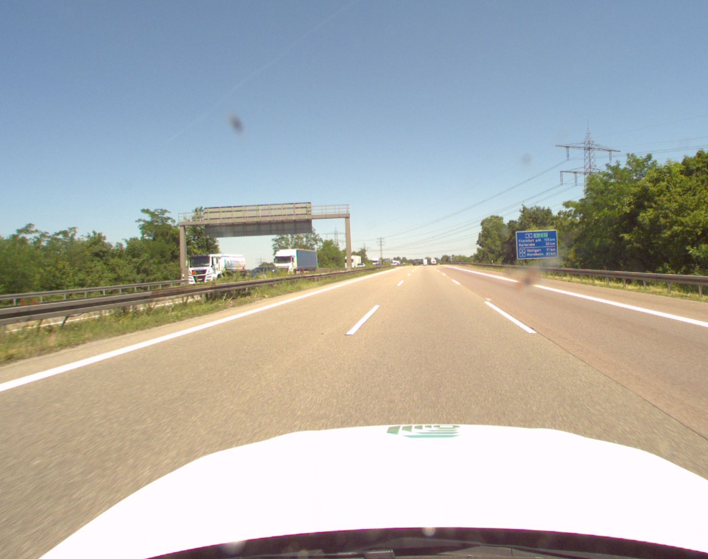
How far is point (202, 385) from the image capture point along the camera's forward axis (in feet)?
20.0

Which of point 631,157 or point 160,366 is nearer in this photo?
point 160,366

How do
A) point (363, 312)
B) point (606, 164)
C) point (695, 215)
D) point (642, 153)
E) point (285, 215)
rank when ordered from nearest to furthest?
point (363, 312)
point (695, 215)
point (606, 164)
point (642, 153)
point (285, 215)

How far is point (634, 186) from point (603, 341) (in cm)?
2827

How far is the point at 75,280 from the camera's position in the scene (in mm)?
40730

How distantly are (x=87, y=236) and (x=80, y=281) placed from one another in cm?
642

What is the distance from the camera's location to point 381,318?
1182cm

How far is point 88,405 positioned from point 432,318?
7.86 m

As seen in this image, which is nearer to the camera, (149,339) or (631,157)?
(149,339)

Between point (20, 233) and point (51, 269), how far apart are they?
13.8 feet

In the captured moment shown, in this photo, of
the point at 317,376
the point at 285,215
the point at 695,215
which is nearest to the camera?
the point at 317,376

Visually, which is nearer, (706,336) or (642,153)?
(706,336)

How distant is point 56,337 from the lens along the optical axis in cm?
981

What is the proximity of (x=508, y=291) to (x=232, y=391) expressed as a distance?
15770 millimetres

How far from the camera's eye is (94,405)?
547 cm

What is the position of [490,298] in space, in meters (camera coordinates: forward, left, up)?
(16.23, -5.17, -0.69)

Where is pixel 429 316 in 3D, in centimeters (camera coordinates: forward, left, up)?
(1189, -208, -96)

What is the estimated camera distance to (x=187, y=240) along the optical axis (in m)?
59.7

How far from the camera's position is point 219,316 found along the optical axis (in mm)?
13896

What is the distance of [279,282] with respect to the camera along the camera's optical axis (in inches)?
998

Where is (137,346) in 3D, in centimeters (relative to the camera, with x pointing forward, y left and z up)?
(922, 398, -122)

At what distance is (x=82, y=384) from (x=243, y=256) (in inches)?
1823

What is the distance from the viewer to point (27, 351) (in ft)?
29.3
